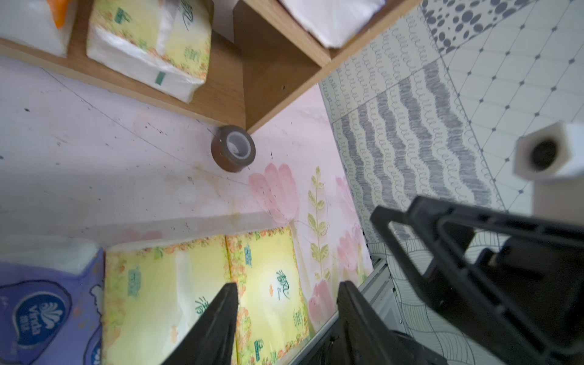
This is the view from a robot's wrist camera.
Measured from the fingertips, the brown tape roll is 21.8 cm away.
